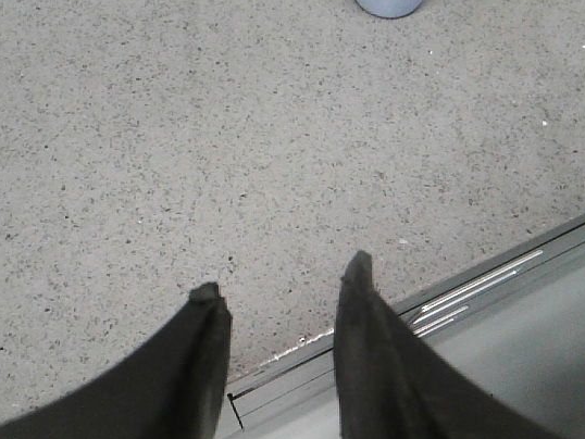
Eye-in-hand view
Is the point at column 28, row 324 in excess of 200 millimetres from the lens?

yes

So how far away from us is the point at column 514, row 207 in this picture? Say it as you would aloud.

three hundred thirty-eight millimetres

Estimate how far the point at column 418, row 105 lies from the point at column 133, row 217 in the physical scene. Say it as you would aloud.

two hundred four millimetres

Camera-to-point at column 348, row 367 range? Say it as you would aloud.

one hundred sixteen millimetres

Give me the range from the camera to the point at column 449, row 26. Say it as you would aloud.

three hundred ninety-eight millimetres

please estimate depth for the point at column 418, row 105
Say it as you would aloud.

three hundred sixty-seven millimetres

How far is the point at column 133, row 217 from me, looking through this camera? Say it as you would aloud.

three hundred twenty-three millimetres

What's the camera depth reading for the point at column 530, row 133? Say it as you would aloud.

three hundred sixty-two millimetres

